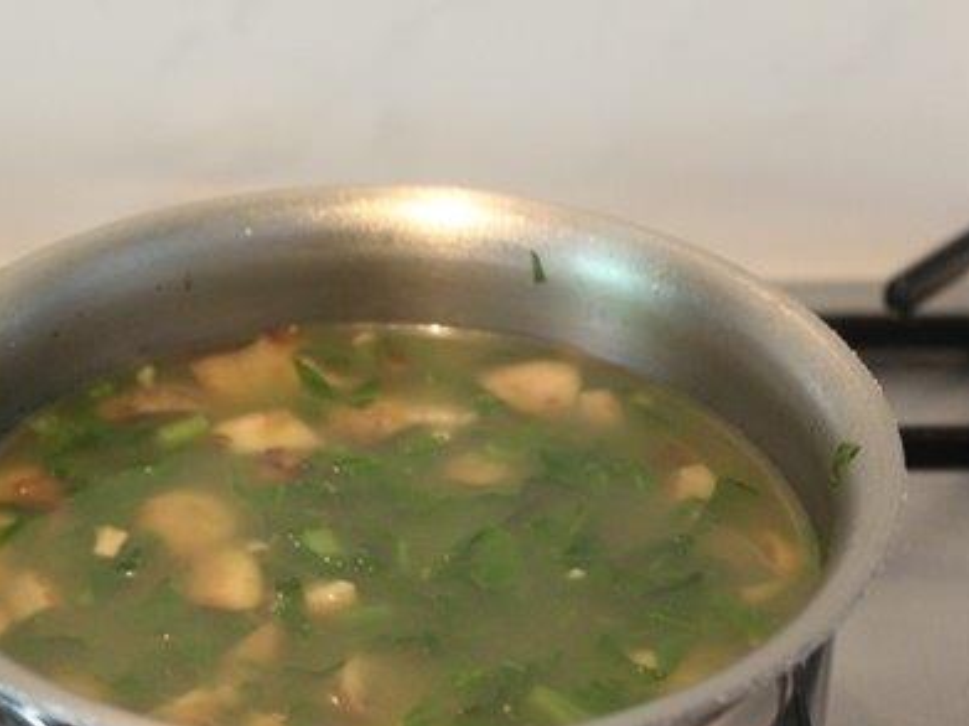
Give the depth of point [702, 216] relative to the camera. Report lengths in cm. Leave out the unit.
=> 72.1
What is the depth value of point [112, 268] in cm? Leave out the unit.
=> 60.9
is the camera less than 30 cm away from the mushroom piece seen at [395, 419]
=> no
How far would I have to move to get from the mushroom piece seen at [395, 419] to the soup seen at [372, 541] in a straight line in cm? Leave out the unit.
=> 4.4
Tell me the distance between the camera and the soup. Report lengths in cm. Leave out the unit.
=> 58.2
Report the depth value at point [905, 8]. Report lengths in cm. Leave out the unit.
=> 69.3
